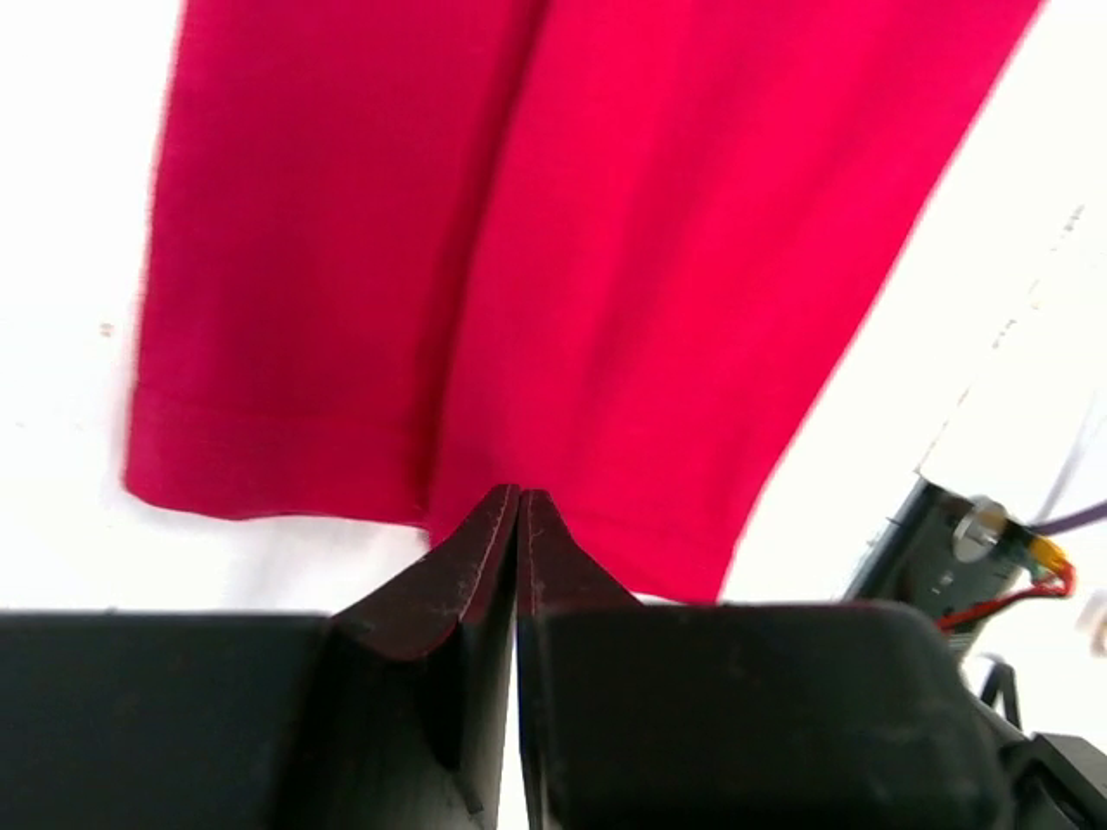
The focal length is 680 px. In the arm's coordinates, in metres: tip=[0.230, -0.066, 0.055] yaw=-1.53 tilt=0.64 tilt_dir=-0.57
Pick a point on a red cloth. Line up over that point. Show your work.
Red cloth: pixel (571, 246)
Going straight down, the gripper lands at: (476, 449)
Error right in the picture ≈ 0.025 m
Error up in the picture ≈ 0.051 m
Picture right, in the arm's axes = (cos(yaw), sin(yaw)) = (cos(-1.53), sin(-1.53)) = (0.041, -0.999)
Picture up, in the arm's axes = (-sin(yaw), cos(yaw)) = (0.999, 0.041)
Move = error right × picture right + error up × picture up = 0.025 × (0.041, -0.999) + 0.051 × (0.999, 0.041) = (0.052, -0.023) m
New position = tip + move = (0.230, -0.066) + (0.052, -0.023) = (0.282, -0.089) m
Length of the move = √(0.052² + (-0.023)²) = 0.057 m
Lined up before moving (within 0.02 m)? 0.057 ≥ 0.02, so no
